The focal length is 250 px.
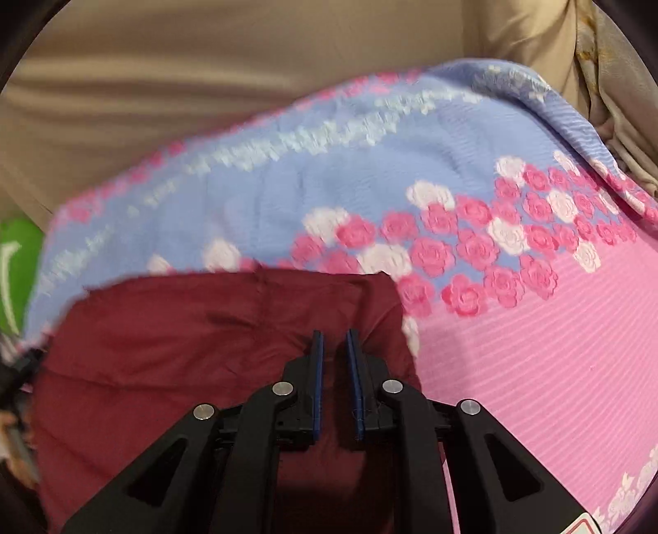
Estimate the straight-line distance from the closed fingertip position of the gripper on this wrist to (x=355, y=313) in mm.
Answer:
22

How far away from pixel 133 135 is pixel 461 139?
49.7 centimetres

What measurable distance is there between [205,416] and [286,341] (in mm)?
69

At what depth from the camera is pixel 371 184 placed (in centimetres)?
22.1

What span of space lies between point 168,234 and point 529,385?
0.355m

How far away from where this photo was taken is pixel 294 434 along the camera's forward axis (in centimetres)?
6.4

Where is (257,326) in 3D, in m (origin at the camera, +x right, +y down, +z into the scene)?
(-0.042, 0.028, 0.139)

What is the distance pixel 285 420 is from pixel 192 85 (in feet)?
1.386

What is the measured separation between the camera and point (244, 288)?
156mm

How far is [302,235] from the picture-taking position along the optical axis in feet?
0.685

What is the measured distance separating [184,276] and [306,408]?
0.149 m

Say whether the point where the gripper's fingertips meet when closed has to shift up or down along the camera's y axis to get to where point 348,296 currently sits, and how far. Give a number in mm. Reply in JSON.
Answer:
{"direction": "up", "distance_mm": 26}

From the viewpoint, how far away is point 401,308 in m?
0.138

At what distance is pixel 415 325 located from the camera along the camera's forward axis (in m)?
0.148

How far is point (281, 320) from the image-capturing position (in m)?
0.140

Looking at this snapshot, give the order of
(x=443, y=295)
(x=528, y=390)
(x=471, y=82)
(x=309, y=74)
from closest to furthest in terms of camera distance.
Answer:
(x=528, y=390) < (x=443, y=295) < (x=471, y=82) < (x=309, y=74)

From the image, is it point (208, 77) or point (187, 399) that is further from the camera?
point (208, 77)

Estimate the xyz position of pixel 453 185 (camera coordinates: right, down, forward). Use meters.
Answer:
(0.110, -0.082, 0.199)

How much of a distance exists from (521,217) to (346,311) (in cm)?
17.2

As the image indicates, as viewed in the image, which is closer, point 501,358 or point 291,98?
point 501,358

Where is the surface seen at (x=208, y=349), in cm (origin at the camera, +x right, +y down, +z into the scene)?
(-7.1, 4.2, 13.2)

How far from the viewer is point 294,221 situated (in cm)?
21.9

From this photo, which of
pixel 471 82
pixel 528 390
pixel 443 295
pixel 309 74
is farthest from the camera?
pixel 309 74

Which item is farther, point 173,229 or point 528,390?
point 173,229

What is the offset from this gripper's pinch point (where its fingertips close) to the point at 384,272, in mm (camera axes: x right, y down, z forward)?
(33, -40, 29)

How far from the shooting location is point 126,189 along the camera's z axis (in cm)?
35.9

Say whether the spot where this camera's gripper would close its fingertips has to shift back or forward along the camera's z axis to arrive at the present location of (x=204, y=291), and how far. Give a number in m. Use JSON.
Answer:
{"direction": "forward", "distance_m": 0.027}
